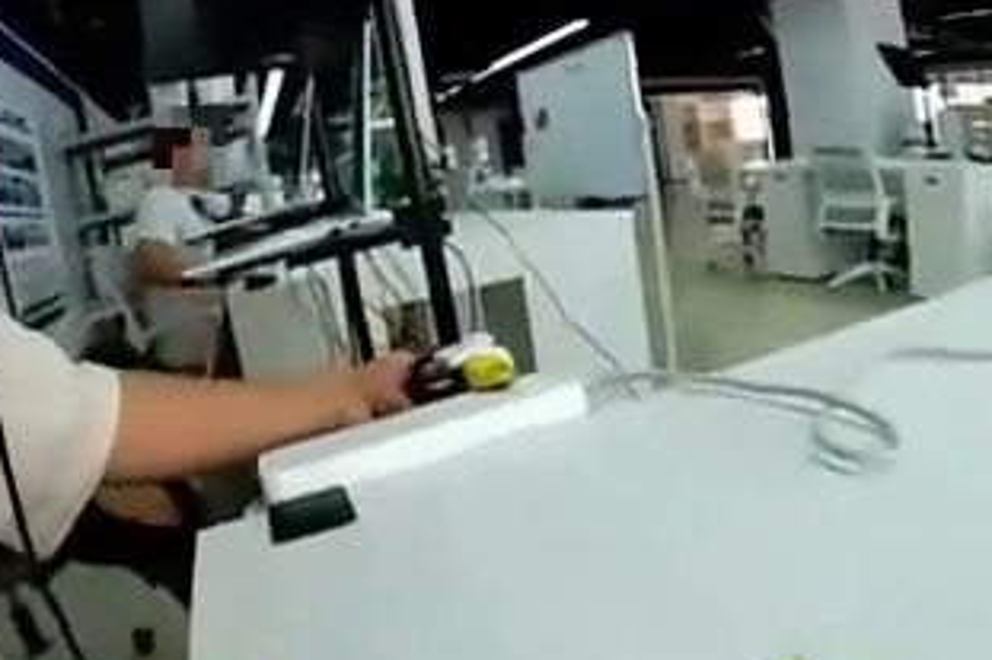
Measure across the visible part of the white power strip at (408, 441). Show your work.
True size ≈ 22.8 cm
Edges: (263, 484), (587, 389)
Size in pixels = √((587 - 263)² + (484 - 389)²) = 338 px
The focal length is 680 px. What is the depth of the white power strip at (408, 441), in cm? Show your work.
Distance = focal length × true size / size in pixels = 680 × 22.8 / 338 = 45.9 cm
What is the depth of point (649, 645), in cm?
22.7
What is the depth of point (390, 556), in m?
0.32
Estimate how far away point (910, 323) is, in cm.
52.7
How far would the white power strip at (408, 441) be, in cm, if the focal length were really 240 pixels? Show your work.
Distance = focal length × true size / size in pixels = 240 × 22.8 / 338 = 16.2 cm
